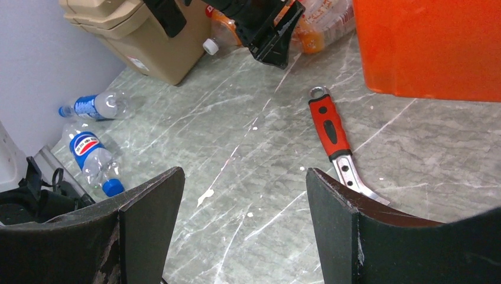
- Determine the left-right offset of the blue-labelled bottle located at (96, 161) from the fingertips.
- 29.2 centimetres left
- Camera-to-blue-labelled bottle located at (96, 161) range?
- 47.6 centimetres
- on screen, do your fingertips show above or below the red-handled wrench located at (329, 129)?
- Below
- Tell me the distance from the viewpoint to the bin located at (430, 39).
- 26.1 centimetres
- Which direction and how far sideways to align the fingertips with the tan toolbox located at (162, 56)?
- 18.0 centimetres left
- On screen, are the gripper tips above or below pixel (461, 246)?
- Above
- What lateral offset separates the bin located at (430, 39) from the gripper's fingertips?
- 18.5 centimetres right
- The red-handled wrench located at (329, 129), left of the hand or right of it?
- Right
